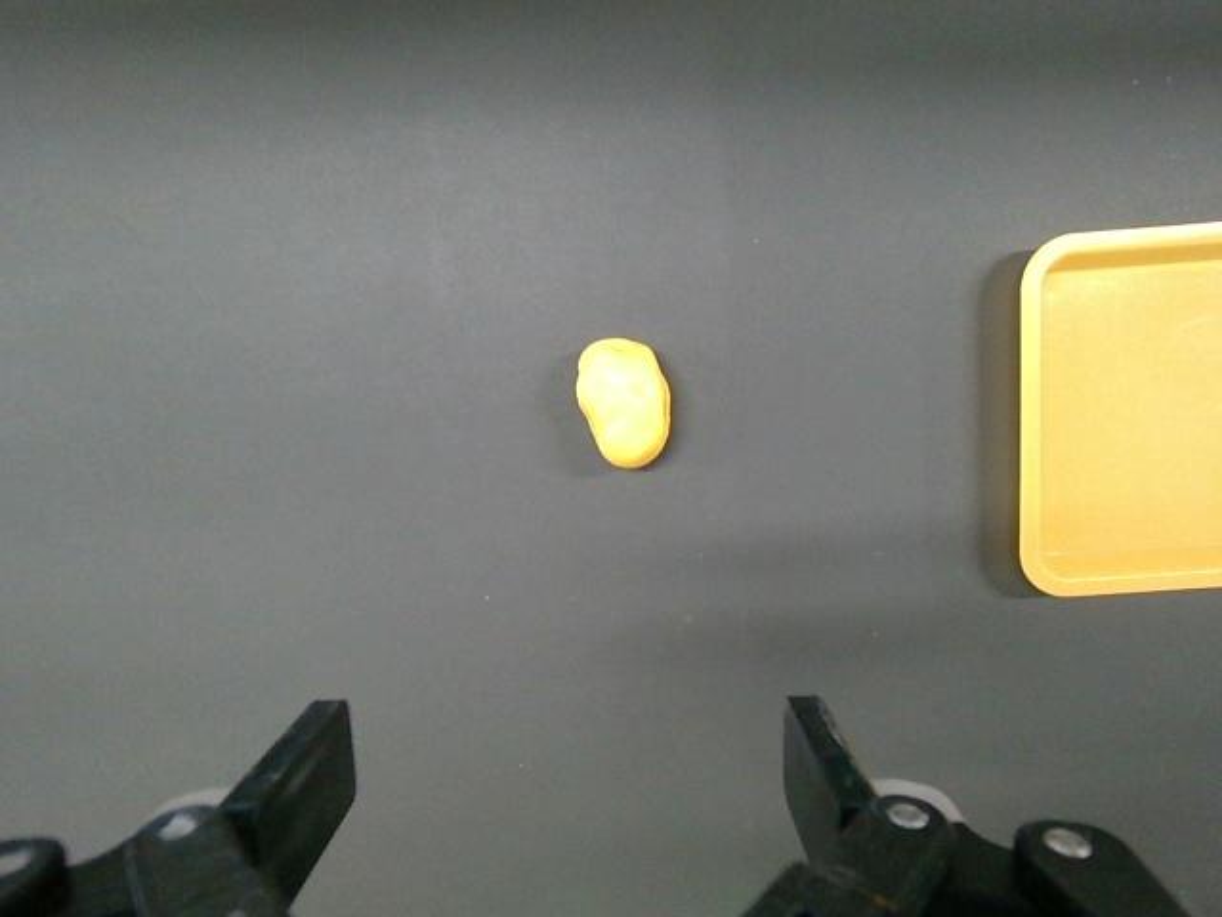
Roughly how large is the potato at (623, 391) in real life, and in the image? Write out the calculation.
Real size ≈ 9.1 cm
Edge pixels: (623, 339), (623, 467)
Size in pixels = 467 - 339 = 128 px
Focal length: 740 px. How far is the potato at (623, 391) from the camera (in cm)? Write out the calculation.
Depth = focal length · real size / size in pixels = 740 · 9.1 / 128 = 52.6 cm
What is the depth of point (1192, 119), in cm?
52.4
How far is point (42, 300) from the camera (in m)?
0.553
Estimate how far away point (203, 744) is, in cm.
59.9
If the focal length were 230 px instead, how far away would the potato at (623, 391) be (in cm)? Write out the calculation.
Depth = focal length · real size / size in pixels = 230 · 9.1 / 128 = 16.4 cm
